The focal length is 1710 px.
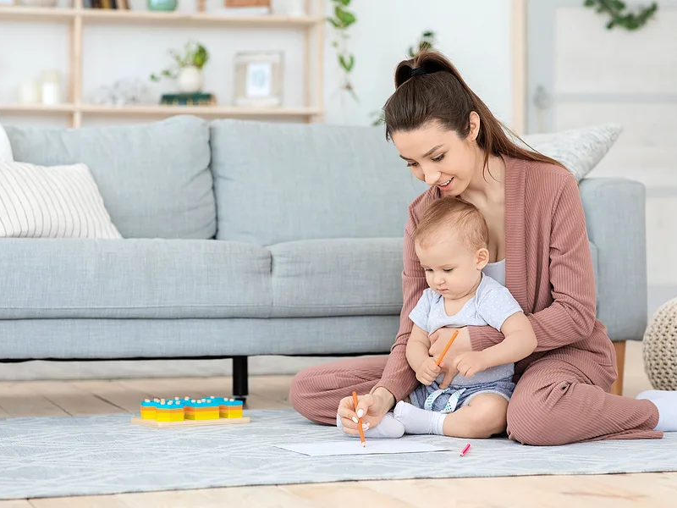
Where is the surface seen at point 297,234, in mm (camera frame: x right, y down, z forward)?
(-124, -60, 5150)

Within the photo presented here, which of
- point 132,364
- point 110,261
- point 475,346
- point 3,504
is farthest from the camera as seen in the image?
point 132,364

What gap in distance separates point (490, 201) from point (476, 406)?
0.47 metres

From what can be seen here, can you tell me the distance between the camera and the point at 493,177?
356 cm

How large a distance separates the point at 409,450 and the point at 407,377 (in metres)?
0.51

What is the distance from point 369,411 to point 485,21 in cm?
556

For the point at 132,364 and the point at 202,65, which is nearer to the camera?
the point at 132,364

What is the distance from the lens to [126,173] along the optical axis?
5079mm

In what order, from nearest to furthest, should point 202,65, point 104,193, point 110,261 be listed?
point 110,261 < point 104,193 < point 202,65

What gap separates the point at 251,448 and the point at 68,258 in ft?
3.46

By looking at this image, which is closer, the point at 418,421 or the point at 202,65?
the point at 418,421

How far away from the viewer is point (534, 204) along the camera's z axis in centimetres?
348

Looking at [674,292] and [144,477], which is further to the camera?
[674,292]

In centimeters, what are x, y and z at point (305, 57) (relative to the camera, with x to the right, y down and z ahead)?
(-16, -97, 844)

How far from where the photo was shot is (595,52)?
8654 millimetres

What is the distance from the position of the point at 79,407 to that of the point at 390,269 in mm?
881

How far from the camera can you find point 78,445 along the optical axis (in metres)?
3.22

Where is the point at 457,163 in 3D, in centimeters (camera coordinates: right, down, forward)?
(23, -18, 332)

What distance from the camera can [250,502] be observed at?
7.85ft

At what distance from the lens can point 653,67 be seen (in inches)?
343

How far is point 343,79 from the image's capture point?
8403 millimetres

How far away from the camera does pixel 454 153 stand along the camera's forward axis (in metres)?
3.31

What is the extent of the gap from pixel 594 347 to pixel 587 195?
1.01m
